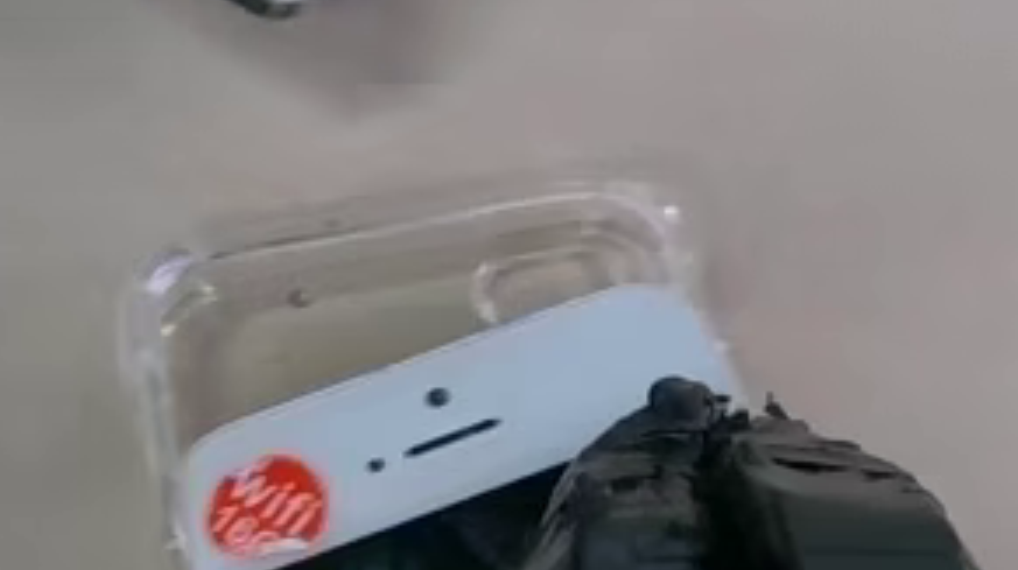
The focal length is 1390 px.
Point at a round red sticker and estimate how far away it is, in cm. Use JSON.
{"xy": [274, 505], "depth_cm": 13.1}
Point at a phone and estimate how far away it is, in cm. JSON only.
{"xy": [358, 519], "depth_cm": 13.1}
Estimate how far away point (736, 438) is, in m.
0.09
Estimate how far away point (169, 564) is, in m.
0.13
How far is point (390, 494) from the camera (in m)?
0.13
